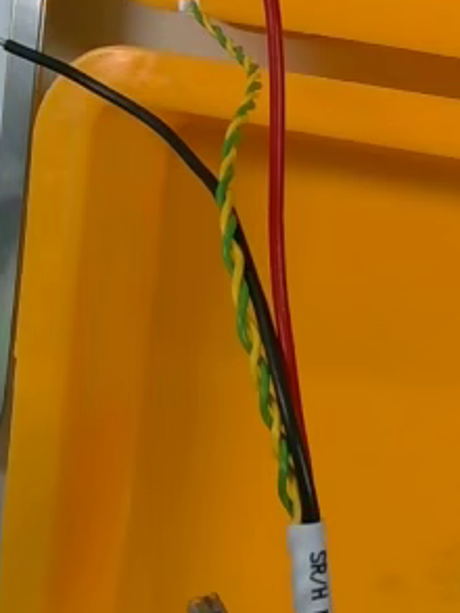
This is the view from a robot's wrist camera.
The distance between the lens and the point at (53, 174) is 0.234 metres.
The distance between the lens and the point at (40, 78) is 0.285 metres.
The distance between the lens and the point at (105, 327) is 0.272 metres.
